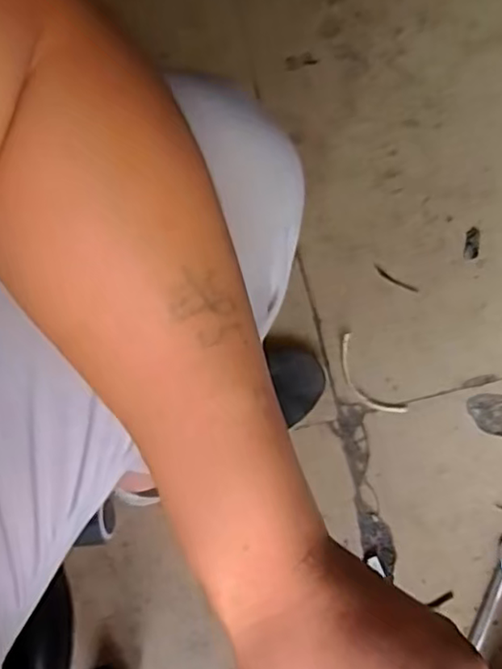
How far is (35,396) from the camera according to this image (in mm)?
307

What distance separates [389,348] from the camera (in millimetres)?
687

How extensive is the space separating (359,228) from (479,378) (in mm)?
216

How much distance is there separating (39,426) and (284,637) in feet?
0.542

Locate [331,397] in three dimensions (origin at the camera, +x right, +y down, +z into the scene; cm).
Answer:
(8.9, 7.0, 68.4)

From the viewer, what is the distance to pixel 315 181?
29.92 inches

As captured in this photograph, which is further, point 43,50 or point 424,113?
point 424,113

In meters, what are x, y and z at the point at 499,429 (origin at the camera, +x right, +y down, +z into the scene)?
(0.266, 0.103, 0.654)

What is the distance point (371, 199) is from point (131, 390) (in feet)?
1.932

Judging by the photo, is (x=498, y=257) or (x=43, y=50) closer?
(x=43, y=50)

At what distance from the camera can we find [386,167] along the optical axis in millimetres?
754

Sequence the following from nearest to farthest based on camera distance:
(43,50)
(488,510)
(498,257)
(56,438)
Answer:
(43,50) < (56,438) < (488,510) < (498,257)

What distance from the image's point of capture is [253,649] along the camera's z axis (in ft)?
0.669

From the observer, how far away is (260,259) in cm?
31.7

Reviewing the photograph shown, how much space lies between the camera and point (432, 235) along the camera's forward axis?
0.724m

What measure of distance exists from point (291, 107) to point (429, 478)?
466 millimetres

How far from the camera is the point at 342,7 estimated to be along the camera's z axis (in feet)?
2.680

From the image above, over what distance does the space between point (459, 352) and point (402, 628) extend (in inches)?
20.03

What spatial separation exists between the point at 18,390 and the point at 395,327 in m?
0.469

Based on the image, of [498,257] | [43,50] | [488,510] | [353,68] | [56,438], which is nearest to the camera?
[43,50]

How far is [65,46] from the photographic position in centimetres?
20.5

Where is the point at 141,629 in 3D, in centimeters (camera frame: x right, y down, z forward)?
(-11.0, 30.1, 64.4)
